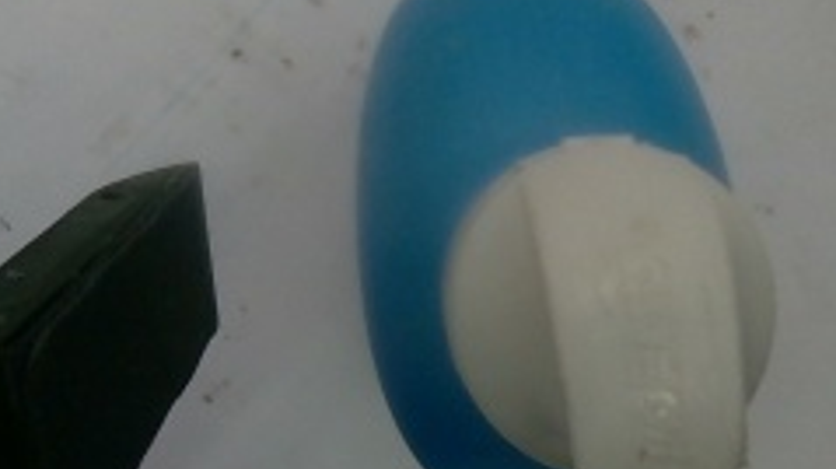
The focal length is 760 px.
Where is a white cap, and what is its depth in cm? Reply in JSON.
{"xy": [606, 267], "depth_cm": 6.6}
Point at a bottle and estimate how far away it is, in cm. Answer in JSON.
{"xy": [571, 302], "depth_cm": 6.5}
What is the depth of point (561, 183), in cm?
7.2
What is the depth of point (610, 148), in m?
0.075
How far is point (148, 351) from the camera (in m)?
0.083
